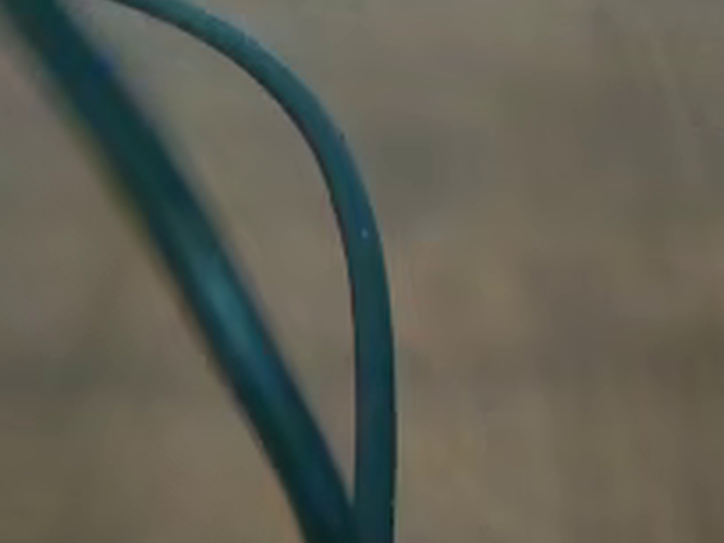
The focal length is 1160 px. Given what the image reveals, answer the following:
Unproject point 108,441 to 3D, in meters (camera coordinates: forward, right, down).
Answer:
(0.170, -0.038, 0.025)

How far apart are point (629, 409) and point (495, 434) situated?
0.081 feet

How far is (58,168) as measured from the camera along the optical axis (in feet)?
0.628

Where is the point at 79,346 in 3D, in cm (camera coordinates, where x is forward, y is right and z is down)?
(17.7, -4.3, 1.2)

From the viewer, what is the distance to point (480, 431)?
0.184 m

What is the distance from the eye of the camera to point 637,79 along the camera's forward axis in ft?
0.749

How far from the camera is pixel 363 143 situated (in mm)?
207

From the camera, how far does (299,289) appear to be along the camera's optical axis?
0.190 metres

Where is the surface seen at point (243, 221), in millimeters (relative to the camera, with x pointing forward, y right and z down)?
(194, -20, -8)

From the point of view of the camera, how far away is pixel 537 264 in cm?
20.2

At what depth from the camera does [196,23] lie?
213 millimetres

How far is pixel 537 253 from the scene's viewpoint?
0.666 feet

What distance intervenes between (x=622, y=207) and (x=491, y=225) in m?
0.027

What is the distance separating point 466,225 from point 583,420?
0.040 metres

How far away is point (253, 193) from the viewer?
0.197m
